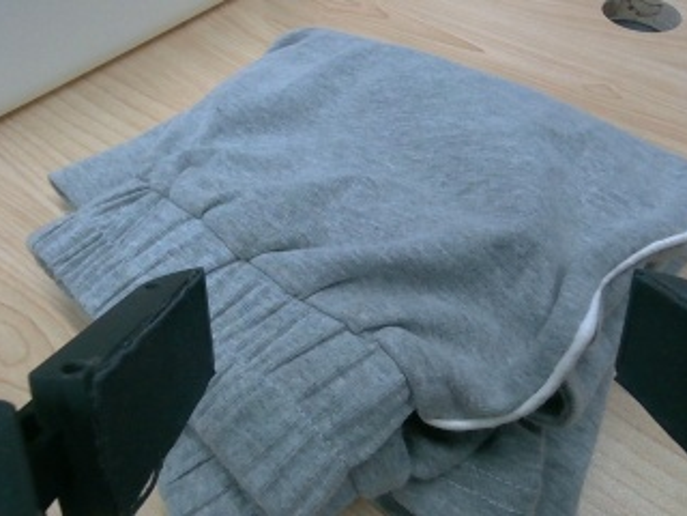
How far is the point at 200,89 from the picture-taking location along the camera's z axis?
27.3 cm

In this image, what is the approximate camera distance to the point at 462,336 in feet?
0.398

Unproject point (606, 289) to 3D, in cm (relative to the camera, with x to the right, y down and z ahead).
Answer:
(7.1, 0.8, 12.1)

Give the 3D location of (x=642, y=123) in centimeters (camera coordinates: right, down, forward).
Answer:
(15.7, -7.1, 23.4)

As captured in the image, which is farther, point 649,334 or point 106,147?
point 106,147

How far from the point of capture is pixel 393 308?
12.2 centimetres

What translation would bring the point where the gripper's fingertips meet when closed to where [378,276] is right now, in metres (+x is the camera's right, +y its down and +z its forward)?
(-0.006, -0.001, 0.018)

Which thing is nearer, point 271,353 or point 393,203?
point 271,353

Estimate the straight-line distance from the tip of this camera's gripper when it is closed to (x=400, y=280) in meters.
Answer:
0.017

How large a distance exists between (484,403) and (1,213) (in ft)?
0.752

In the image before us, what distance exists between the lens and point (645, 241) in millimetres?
129

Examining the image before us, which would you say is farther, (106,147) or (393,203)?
(106,147)

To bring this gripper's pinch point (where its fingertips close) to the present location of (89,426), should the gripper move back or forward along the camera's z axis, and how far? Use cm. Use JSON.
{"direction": "back", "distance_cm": 5.3}

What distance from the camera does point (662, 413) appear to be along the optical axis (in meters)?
0.077

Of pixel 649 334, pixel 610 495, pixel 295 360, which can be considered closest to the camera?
pixel 649 334

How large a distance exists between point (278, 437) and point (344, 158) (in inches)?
4.49

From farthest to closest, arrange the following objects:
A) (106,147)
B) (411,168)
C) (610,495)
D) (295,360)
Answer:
1. (106,147)
2. (411,168)
3. (610,495)
4. (295,360)

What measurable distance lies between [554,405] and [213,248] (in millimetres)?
110

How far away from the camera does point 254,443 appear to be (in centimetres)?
11.1

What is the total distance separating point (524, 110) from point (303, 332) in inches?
4.55

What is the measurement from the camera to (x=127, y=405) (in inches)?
2.57

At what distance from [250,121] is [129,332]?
0.506 feet

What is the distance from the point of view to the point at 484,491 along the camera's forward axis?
0.122m

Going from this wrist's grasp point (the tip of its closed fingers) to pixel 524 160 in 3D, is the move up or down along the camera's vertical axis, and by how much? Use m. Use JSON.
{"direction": "up", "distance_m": 0.038}

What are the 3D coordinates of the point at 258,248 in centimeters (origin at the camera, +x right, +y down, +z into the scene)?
(-2.6, -0.3, 14.6)

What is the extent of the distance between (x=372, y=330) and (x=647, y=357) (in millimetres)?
61

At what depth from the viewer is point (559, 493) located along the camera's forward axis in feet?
0.431
